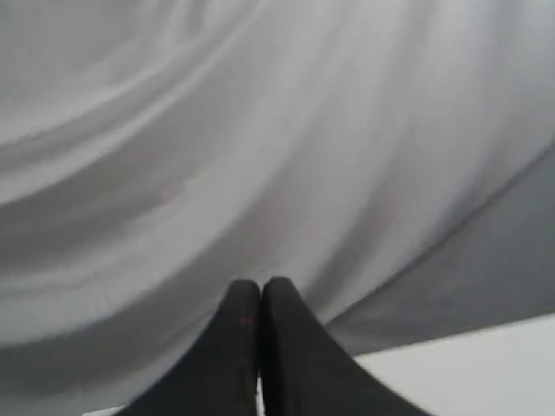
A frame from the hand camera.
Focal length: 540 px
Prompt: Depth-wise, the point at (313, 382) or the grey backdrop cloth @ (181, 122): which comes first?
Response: The point at (313, 382).

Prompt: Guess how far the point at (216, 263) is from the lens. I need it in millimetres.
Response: 1209 mm.

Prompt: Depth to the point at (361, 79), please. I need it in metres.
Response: 1.128 m.

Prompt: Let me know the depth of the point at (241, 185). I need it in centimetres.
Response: 117.2 cm.

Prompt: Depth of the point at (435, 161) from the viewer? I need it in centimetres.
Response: 118.4 cm.

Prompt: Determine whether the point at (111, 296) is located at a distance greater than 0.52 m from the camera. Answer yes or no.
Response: Yes.

